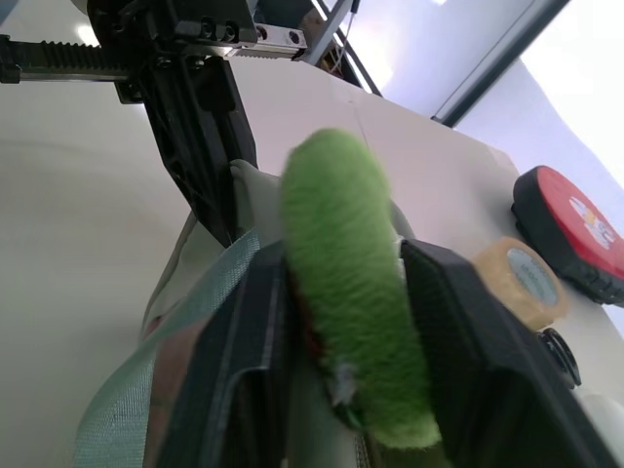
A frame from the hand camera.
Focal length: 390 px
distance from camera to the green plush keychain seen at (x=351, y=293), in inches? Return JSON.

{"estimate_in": 2.9}

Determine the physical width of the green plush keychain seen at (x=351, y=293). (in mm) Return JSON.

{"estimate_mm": 20}

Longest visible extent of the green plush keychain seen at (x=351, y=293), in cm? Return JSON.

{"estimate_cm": 6.7}

